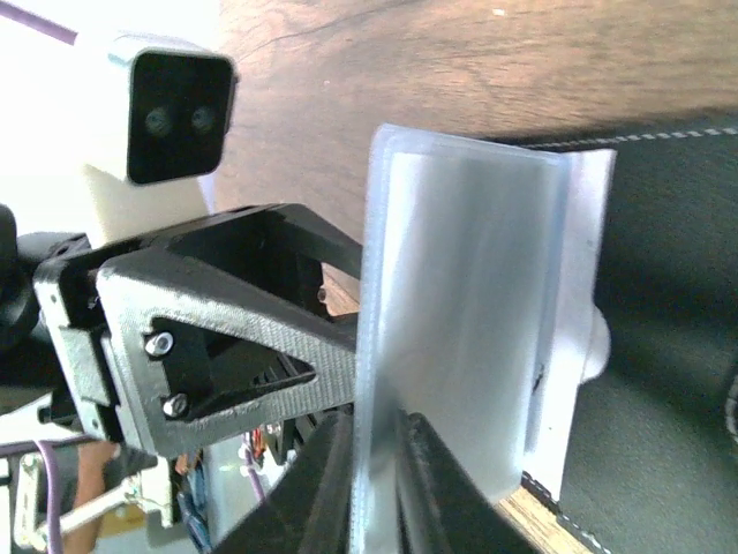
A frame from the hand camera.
Operator: How far into the scene is the surface at <197, 335>, counting from the camera?
Robot: ~140 millimetres
Operator: Would the surface at <566, 416> be more than 80 millimetres from the camera in this shot? Answer yes or no.
Robot: Yes
Operator: For this image, is the surface at <590, 96> less than 300 millimetres away from the camera? Answer yes or no.
Robot: Yes
Operator: Give the depth of the surface at <382, 110> relative to the camera.
Robot: ~205 millimetres
Operator: closer to camera: the surface at <278, 193> or the surface at <230, 470>?
Robot: The surface at <278, 193>
Operator: the depth at the surface at <120, 113>?
Robot: ~131 millimetres
Operator: Checking: how far is the surface at <566, 416> from the surface at <278, 193>?
Robot: ~274 millimetres
